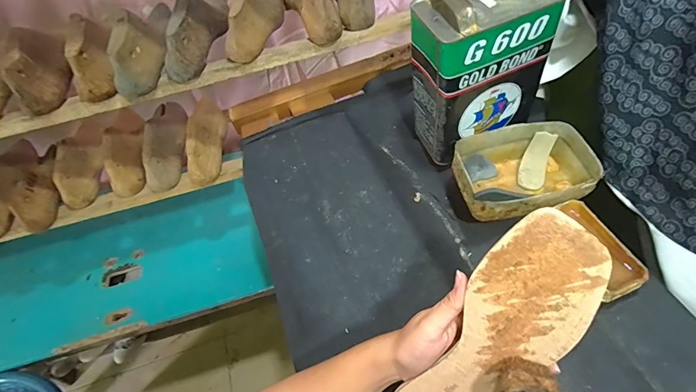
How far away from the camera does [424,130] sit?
24.23 inches

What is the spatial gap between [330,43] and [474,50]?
218mm

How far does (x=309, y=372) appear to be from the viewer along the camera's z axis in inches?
14.58

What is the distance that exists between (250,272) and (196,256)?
0.15 metres

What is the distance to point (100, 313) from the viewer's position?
0.81 metres

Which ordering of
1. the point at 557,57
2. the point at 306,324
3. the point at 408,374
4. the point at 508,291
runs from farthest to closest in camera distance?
1. the point at 557,57
2. the point at 306,324
3. the point at 408,374
4. the point at 508,291

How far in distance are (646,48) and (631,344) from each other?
15.64 inches

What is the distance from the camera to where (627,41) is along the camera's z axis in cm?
50.5

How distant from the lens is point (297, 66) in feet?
3.70

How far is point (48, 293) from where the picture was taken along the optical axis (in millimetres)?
844

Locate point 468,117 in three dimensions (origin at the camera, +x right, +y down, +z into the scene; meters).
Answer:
(0.176, -0.114, 0.543)

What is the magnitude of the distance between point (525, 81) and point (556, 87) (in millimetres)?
291

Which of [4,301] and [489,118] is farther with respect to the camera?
[4,301]

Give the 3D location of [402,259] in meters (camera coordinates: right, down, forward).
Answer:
(0.078, 0.090, 0.530)

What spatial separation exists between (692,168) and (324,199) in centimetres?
51.9

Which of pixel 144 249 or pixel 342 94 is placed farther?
pixel 144 249

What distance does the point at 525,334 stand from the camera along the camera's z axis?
0.916 feet

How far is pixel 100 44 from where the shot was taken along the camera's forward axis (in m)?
0.50

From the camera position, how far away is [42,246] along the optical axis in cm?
89.0

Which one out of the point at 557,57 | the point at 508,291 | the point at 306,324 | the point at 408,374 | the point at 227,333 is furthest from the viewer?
the point at 227,333

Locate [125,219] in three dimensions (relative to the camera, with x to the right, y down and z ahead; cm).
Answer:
(-56.3, 5.9, 94.4)

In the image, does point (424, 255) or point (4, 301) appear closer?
point (424, 255)

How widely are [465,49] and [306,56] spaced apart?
24.7cm
